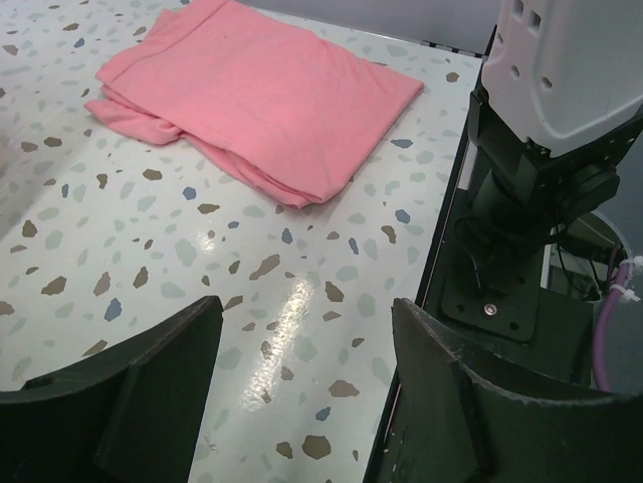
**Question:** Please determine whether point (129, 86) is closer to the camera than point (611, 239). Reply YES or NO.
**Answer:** NO.

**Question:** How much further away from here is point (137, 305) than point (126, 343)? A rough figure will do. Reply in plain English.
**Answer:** The depth gap between point (126, 343) and the farther point (137, 305) is 21 cm.

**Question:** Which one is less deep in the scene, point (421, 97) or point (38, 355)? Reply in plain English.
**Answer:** Of point (421, 97) and point (38, 355), the camera is closer to point (38, 355).

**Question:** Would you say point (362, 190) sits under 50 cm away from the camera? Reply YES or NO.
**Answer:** YES.

